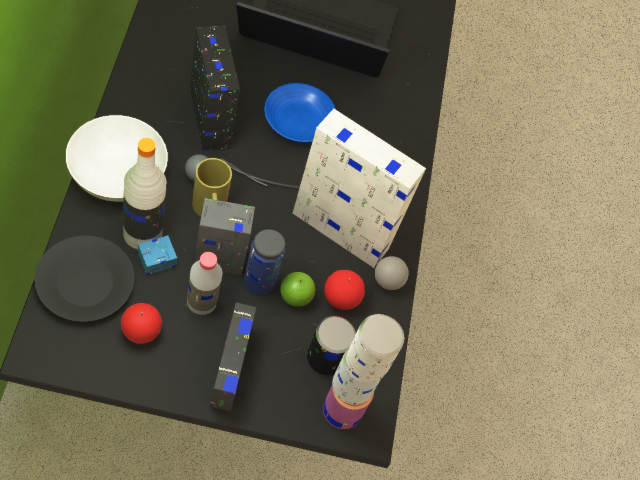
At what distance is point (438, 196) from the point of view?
3128 mm

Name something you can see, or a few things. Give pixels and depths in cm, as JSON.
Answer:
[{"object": "can", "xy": [374, 347], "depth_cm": 158.0}, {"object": "ball", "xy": [391, 273], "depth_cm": 196.7}]

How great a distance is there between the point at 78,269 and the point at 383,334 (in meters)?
0.65

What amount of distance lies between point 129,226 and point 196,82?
0.36 m

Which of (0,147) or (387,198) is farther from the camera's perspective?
(0,147)

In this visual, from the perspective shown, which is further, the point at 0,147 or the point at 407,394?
the point at 407,394

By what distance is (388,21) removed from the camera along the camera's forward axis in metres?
2.37

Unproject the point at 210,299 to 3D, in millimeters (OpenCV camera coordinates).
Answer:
(-203, 110, 1874)

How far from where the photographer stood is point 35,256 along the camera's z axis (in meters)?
2.57

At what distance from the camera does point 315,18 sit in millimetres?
2332

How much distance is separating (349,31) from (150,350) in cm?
91.0

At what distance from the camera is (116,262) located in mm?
1933

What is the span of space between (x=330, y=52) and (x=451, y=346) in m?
1.04

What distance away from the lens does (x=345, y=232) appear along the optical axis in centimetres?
200.6

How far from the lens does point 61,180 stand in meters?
2.66

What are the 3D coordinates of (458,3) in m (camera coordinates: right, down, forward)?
(0.488, -0.833, 3.562)

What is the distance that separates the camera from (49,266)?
1.90 metres

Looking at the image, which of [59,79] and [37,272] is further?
[59,79]
